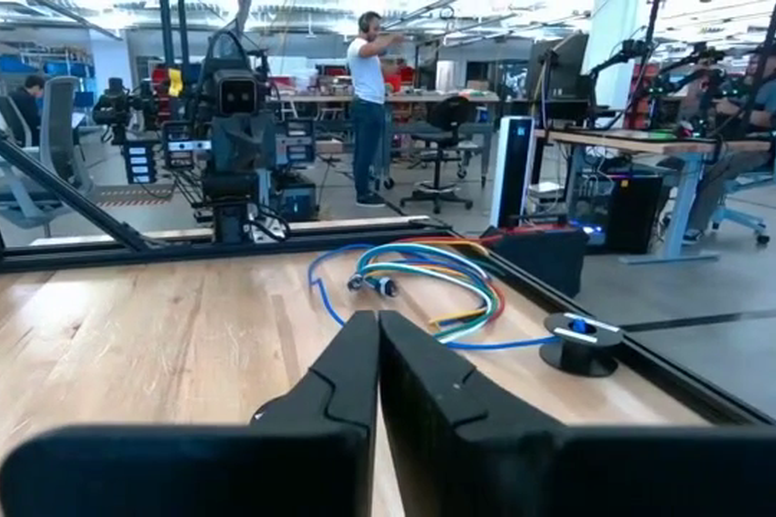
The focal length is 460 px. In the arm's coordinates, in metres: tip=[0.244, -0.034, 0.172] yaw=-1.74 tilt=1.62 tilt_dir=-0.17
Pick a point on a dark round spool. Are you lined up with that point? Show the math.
Dark round spool: pixel (576, 356)
Spot straight below the gripper: below the picture
Gap right in the picture ~ 0.221 m
Gap up in the picture ~ 0.282 m
Picture right, in the arm's axes = (cos(yaw), sin(yaw)) = (cos(-1.74), sin(-1.74)) = (-0.168, -0.986)
Picture up, in the arm's axes = (-sin(yaw), cos(yaw)) = (0.986, -0.168)
Move = gap right * picture right + gap up * picture up = 0.221 * (-0.168, -0.986) + 0.282 * (0.986, -0.168) = (0.241, -0.265) m
Target = tip + move = (0.244, -0.034) + (0.241, -0.265) = (0.485, -0.299) m
Distance to move = sqrt(0.241**2 + (-0.265)**2) = 0.358 m
Lined up (within 0.02 m)? 0.358 >= 0.02, so no
